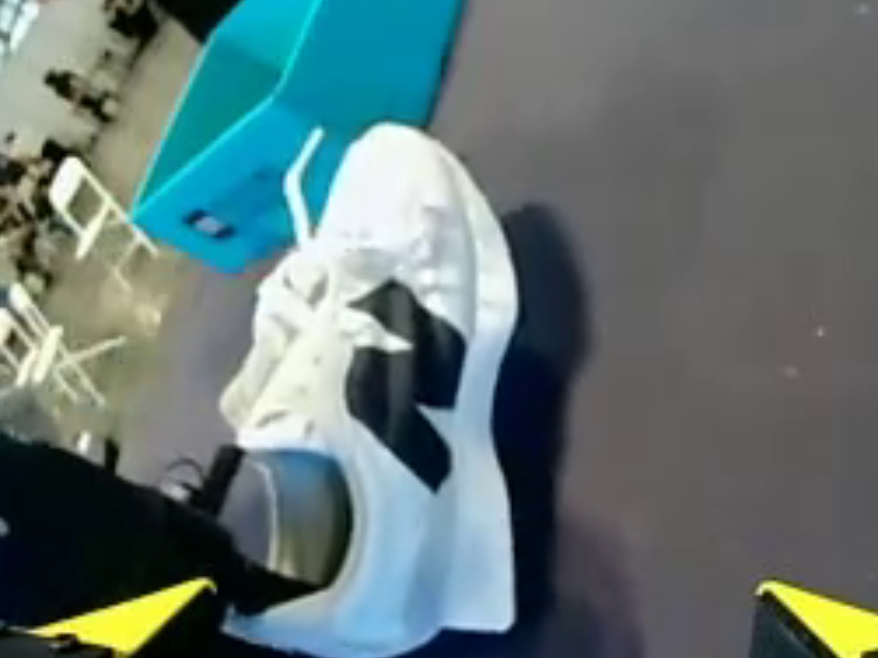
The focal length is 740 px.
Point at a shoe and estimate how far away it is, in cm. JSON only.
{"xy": [390, 309], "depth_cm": 34.2}
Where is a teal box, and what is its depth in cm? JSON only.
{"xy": [344, 36], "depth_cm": 57.5}
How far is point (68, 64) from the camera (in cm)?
621.7
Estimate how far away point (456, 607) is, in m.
0.320
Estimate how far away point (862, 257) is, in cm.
29.8
